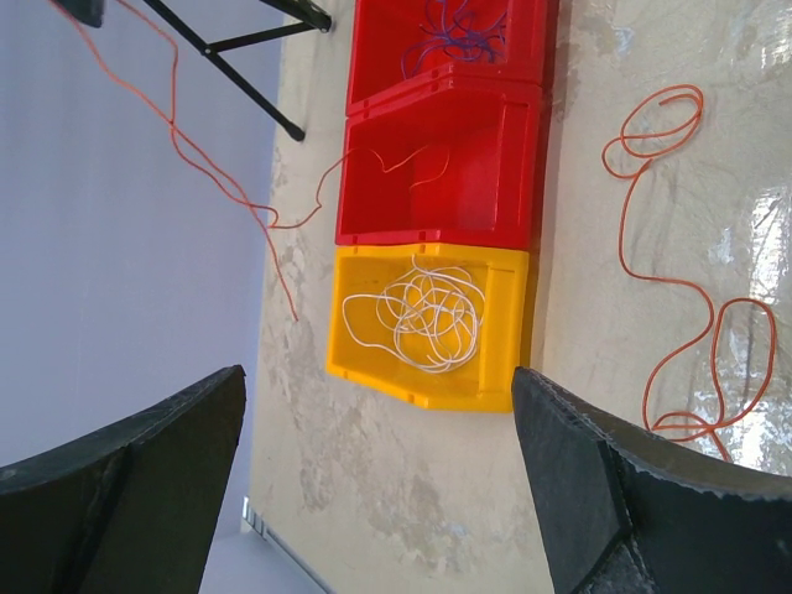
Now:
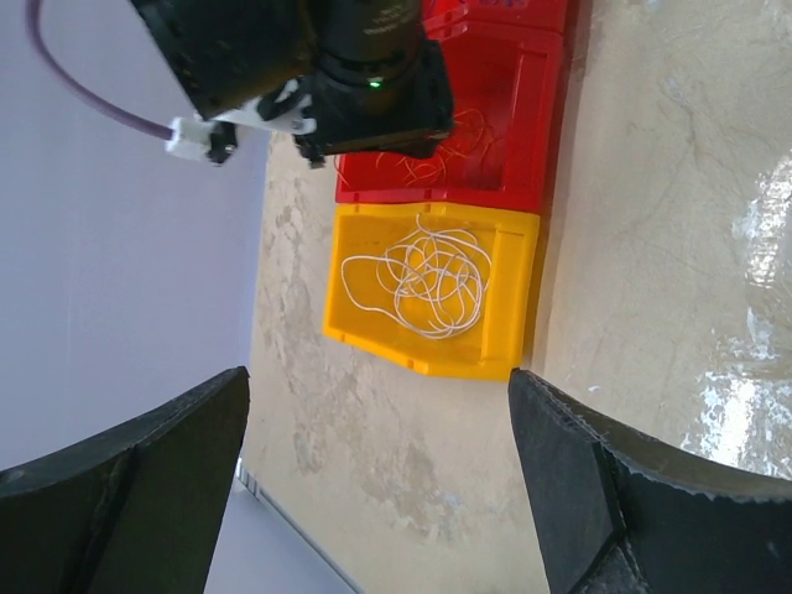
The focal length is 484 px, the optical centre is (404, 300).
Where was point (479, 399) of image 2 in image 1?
[480, 428]
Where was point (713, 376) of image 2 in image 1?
[701, 396]
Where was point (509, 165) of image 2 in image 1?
[497, 203]
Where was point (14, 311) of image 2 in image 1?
[25, 357]
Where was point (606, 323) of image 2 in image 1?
[598, 349]
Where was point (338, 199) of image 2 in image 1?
[338, 242]
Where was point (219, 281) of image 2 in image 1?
[224, 321]
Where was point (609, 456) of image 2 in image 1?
on the gripper
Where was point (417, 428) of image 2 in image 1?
[422, 460]
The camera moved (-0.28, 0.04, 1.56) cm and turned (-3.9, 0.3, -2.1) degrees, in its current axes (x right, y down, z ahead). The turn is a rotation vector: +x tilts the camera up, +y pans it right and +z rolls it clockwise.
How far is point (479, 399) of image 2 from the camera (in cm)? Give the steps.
In image 1: (480, 428)
Lens distortion: small
Without the rotation = (480, 428) rotated by (3.9, -0.3, 2.1) degrees = (472, 396)
Disparity in x = 472 − 479 = -7 px, too small to triangulate
Depth by eye ≈ 40.1 cm
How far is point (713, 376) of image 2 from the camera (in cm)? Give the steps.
In image 1: (701, 396)
Lens distortion: small
Without the rotation = (701, 396) rotated by (3.9, -0.3, 2.1) degrees = (691, 372)
Disparity in x = 691 − 713 = -22 px
Pixels from centre = 691 − 404 = 287 px
Depth = (focal length × move right − pixels from centre × move ahead) / disparity = (484 × (-0.28) − 287 × 1.56) / (-22) = (-135.52 − 447.72) / (-22) = -583.24 / (-22) = 26.5 cm
